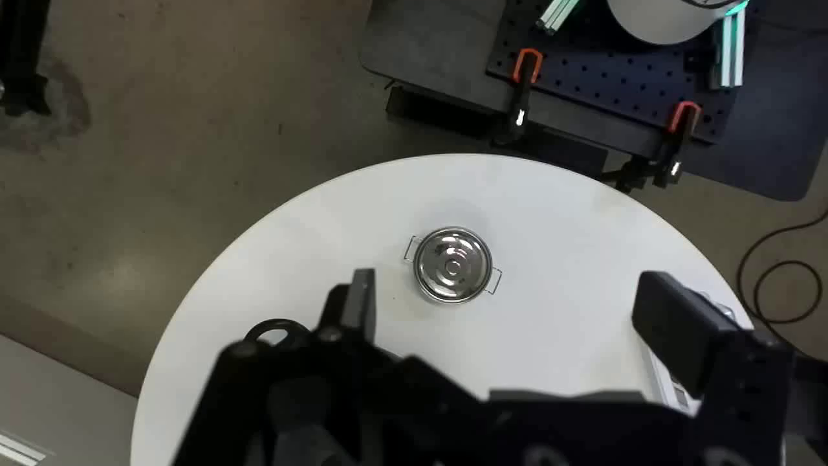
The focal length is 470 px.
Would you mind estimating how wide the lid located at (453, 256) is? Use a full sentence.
The physical width of the lid located at (453, 256) comes out to 3.9in.

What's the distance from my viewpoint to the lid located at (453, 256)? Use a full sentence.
The estimated depth of the lid located at (453, 256) from the camera is 23.7in.

